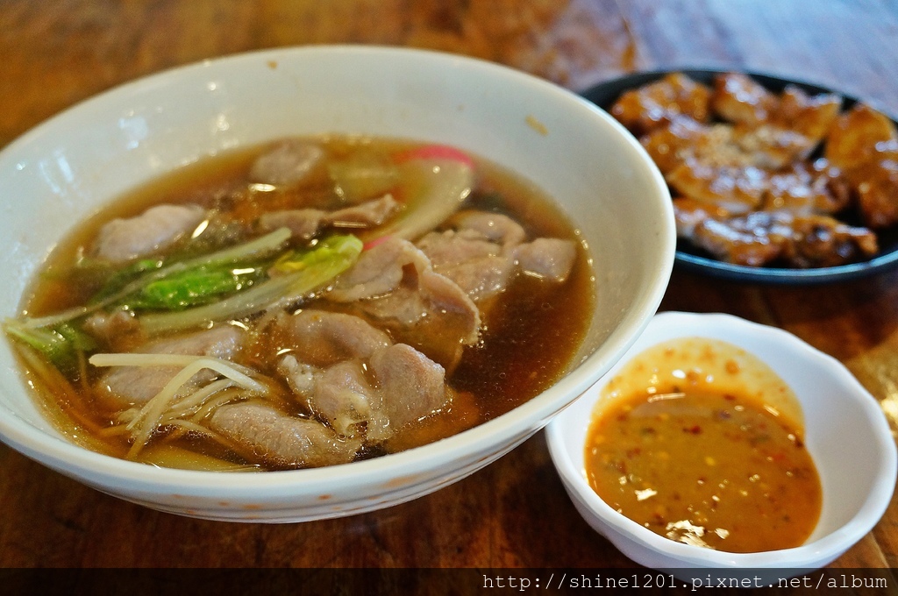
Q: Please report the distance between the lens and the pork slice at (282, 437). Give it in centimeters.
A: 21.2
